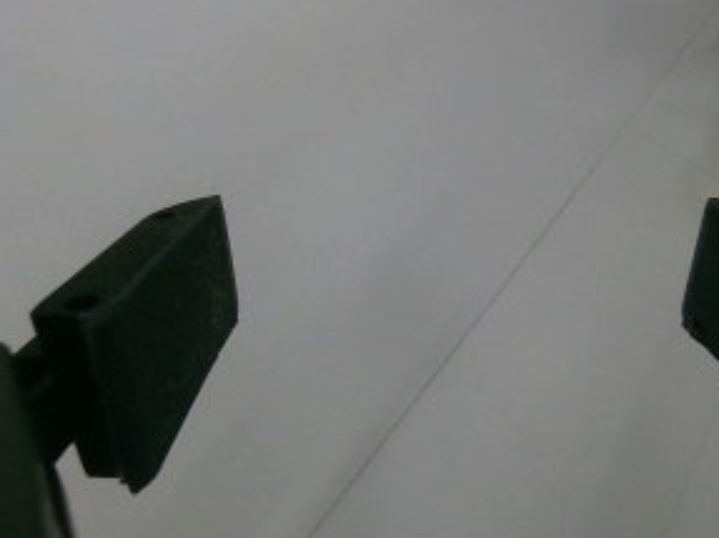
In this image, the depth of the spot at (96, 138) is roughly 25 cm.
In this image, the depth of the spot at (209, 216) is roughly 9 cm.
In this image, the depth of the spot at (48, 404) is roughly 7 cm.
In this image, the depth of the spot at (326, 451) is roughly 18 cm.
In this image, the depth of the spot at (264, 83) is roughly 27 cm.
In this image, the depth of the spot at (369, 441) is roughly 18 cm.
